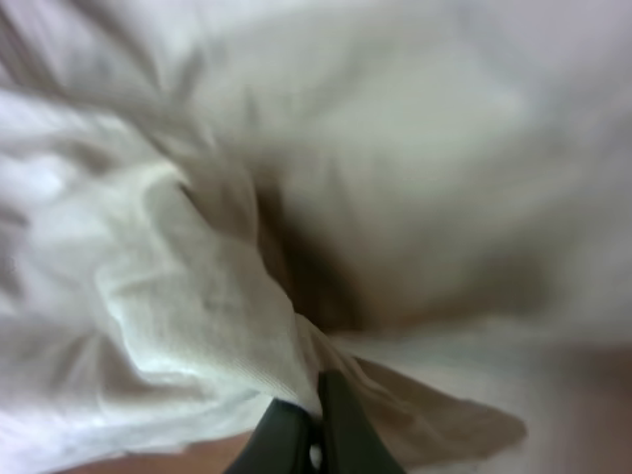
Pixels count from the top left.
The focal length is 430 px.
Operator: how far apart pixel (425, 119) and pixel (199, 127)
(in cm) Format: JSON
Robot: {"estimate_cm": 10.1}
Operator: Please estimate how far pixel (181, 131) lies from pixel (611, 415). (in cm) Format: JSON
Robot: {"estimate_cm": 22.0}
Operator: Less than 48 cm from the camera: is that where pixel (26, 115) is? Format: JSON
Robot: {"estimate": true}
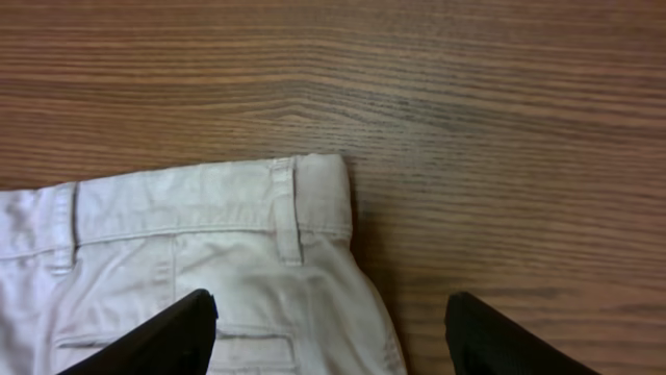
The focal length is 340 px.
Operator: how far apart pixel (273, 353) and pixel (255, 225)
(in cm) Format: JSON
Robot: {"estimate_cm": 6.9}
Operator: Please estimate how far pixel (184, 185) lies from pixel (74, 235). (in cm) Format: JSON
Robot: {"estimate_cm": 8.1}
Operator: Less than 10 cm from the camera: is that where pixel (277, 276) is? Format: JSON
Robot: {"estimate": false}
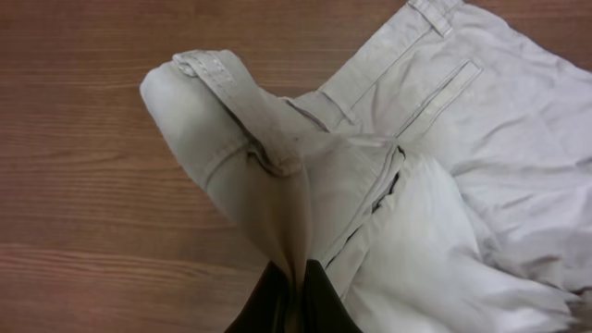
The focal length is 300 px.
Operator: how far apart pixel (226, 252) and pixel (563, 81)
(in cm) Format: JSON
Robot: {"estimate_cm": 42.3}
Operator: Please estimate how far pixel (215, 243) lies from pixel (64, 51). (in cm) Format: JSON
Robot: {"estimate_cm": 30.5}
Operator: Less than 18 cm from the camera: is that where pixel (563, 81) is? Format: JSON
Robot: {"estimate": false}
